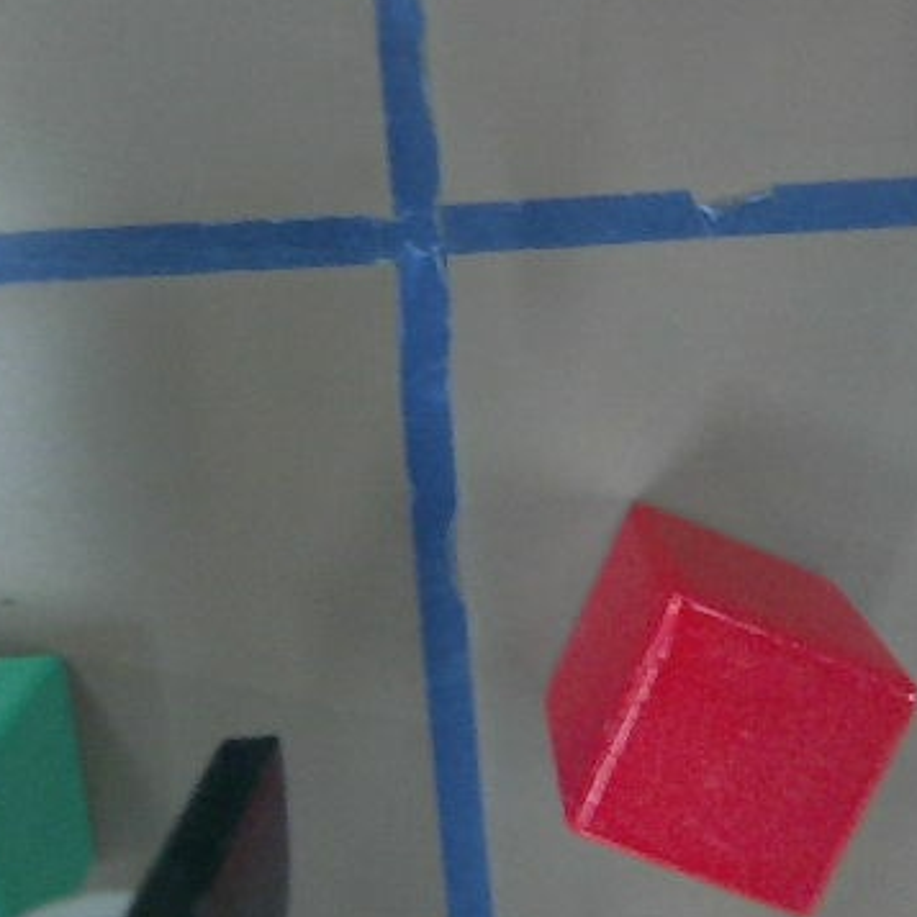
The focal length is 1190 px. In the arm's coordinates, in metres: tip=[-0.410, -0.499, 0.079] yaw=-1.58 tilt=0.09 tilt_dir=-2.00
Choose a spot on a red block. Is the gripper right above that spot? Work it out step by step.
Red block: pixel (730, 707)
Going straight down, the gripper lands at: (572, 542)
Error right in the image ~ 0.023 m
Error up in the image ~ -0.016 m
Image right, in the arm's axes = (cos(yaw), sin(yaw)) = (cos(-1.58), sin(-1.58)) = (-0.009, -1.000)
Image up, in the arm's axes = (-sin(yaw), cos(yaw)) = (1.000, -0.009)
Move = error right * image right + error up * image up = 0.023 * (-0.009, -1.000) + (-0.016) * (1.000, -0.009) = (-0.016, -0.023) m
Goal = tip + move = (-0.410, -0.499) + (-0.016, -0.023) = (-0.426, -0.522) m
Length of the move = sqrt((-0.016)**2 + (-0.023)**2) = 0.028 m
Lined up (within 0.02 m)? 0.028 >= 0.02, so no
